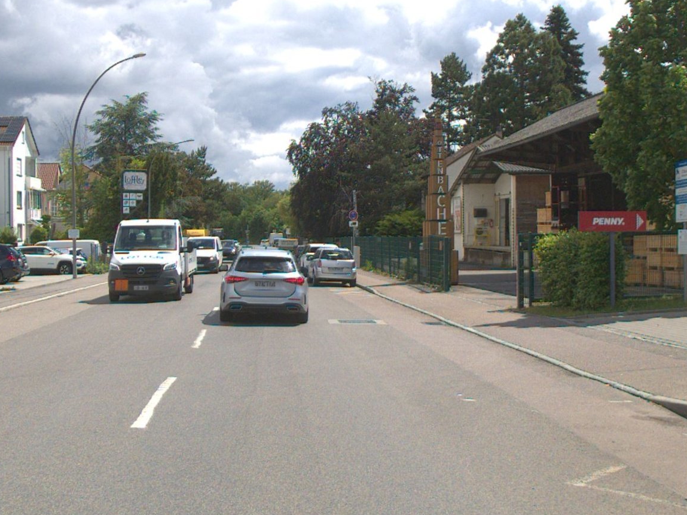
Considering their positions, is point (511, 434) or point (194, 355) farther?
point (194, 355)

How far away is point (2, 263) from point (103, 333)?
24.7 m

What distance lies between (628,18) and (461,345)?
9.57m

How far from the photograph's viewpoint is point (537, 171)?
51.2m

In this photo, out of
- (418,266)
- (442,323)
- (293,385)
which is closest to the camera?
(293,385)

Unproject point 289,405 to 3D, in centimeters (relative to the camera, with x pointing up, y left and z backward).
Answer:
(-140, 55, -961)

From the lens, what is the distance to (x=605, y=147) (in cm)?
2243

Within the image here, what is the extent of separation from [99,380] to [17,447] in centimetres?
376

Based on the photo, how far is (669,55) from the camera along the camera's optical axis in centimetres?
2038

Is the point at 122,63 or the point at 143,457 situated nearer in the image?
the point at 143,457

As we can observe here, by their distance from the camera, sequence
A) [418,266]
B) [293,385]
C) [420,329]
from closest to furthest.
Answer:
[293,385]
[420,329]
[418,266]

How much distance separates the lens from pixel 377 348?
15317 millimetres

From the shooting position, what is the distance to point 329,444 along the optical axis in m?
7.67

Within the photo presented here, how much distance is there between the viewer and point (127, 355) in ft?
45.4

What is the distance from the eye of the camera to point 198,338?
16.2 m

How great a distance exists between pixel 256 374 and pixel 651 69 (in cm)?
1272

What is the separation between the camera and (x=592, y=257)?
67.5 feet

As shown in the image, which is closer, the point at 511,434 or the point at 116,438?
the point at 116,438

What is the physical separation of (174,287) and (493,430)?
63.2 ft

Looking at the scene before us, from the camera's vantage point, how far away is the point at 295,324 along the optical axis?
64.6 feet

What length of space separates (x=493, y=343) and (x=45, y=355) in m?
7.43

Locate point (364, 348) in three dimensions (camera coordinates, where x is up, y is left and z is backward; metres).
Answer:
(-1.36, -0.32, -15.28)

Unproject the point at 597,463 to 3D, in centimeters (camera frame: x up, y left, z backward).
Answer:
(-144, -186, -724)
